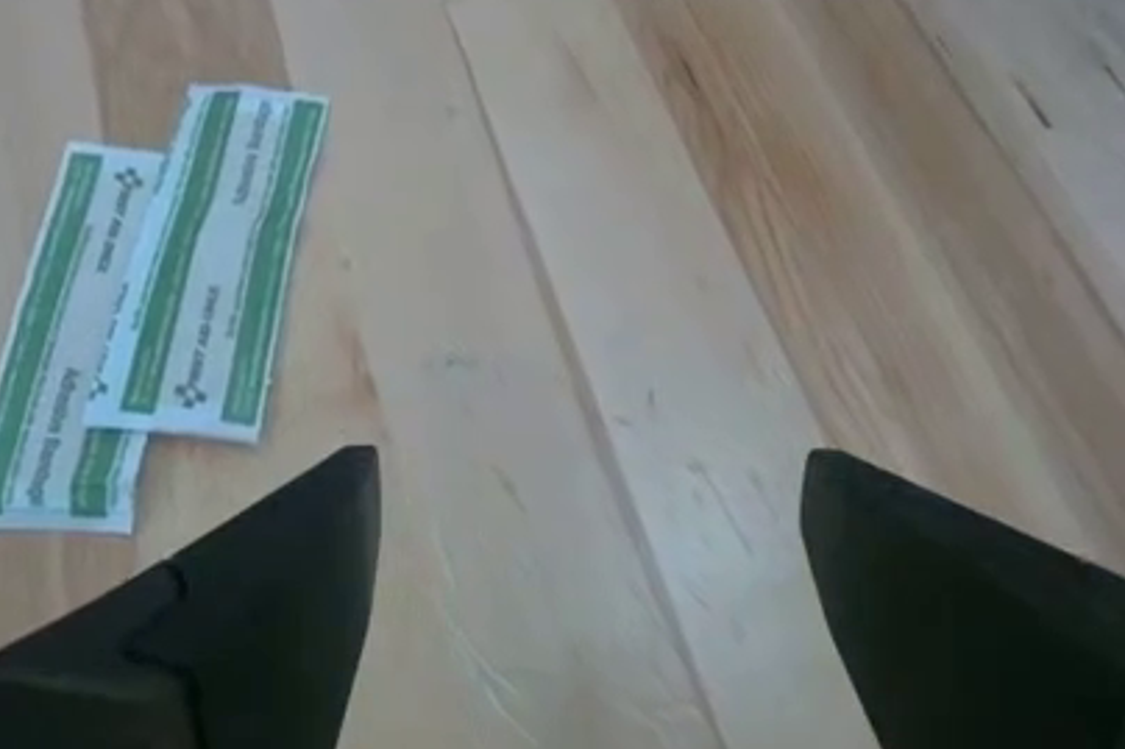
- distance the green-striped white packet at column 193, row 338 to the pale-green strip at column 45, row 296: 3.5 cm.
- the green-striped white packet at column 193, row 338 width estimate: 3.5 cm.
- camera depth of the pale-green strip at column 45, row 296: 19.7 cm.
